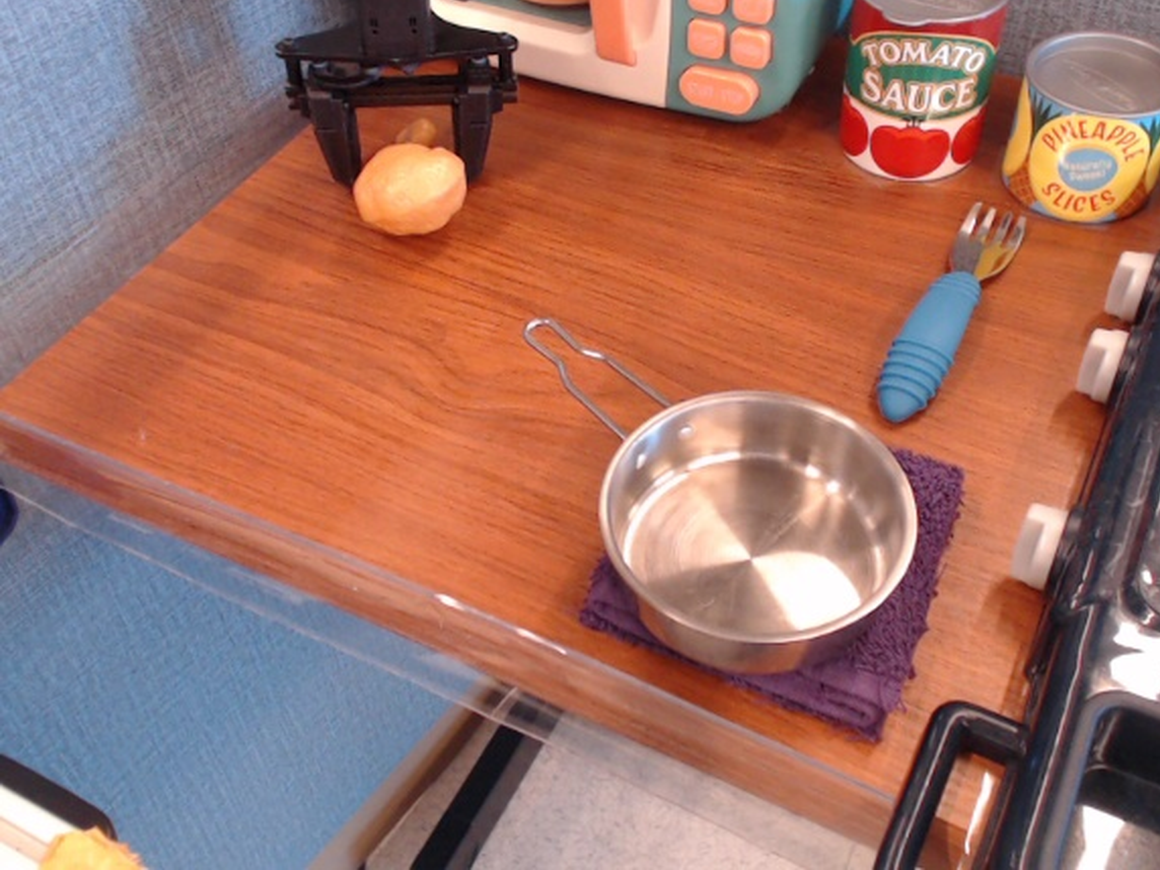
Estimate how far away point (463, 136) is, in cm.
55.2
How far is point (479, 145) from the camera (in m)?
0.556
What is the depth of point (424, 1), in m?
0.514
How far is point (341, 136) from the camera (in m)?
0.545
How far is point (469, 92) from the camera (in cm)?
53.8
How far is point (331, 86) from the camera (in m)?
0.536
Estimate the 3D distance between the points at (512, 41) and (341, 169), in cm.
9.6
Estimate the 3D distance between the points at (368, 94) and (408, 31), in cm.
3.9
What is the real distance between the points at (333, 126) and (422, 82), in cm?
4.4
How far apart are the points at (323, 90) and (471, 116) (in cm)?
6.4
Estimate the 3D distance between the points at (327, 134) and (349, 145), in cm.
1.6
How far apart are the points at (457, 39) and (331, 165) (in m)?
0.080
